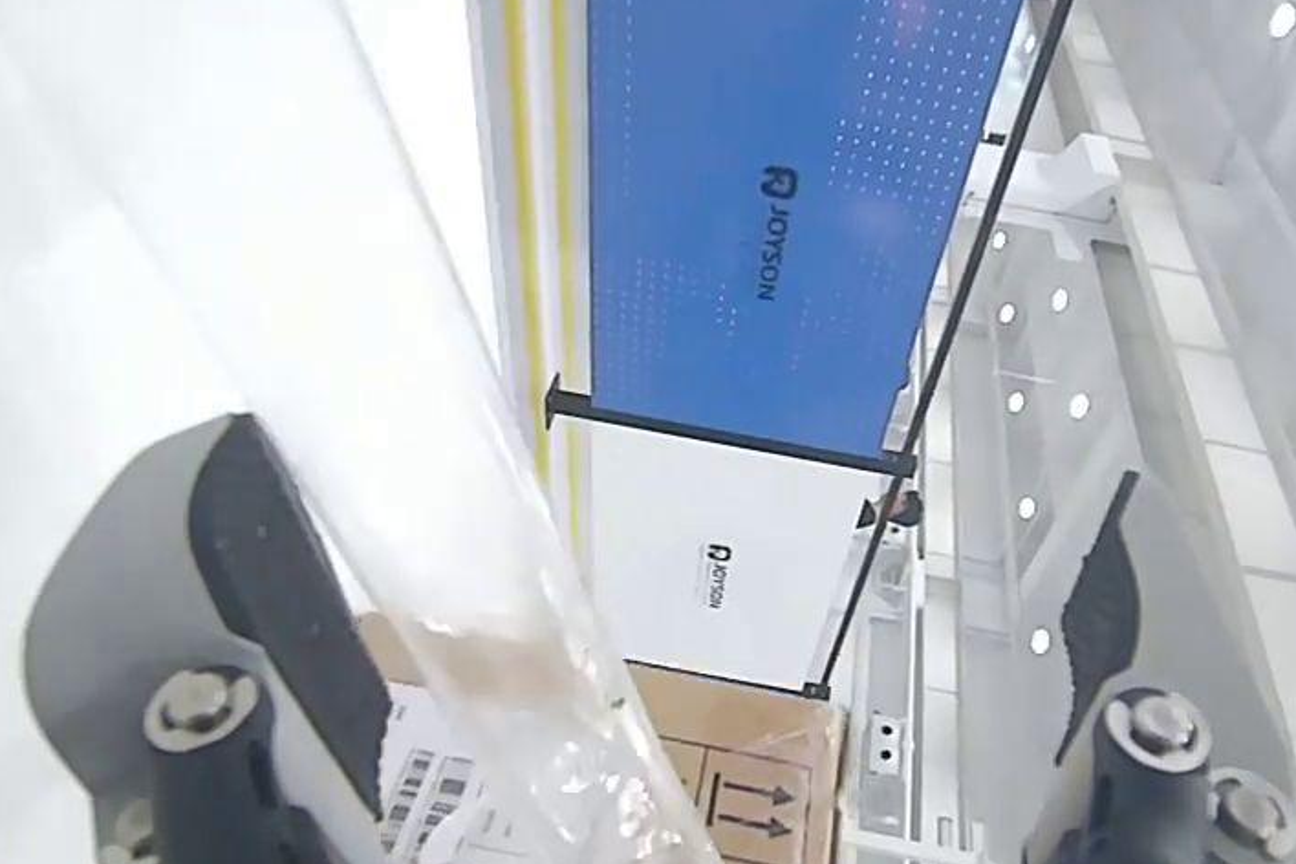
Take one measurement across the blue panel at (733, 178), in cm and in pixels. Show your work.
Actual size ≈ 89.2 cm
Endpoints: (591, 154), (952, 215)
Size in the image = √((952 - 591)² + (215 - 154)²) = 366 px
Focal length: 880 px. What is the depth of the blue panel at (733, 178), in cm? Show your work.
Distance from the camera = focal length · actual size / size in the image = 880 · 89.2 / 366 = 214.5 cm
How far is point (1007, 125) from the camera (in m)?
1.972
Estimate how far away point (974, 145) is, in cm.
196.9
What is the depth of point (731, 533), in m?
3.060
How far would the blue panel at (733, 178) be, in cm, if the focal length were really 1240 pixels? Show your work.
Distance from the camera = focal length · actual size / size in the image = 1240 · 89.2 / 366 = 302.2 cm
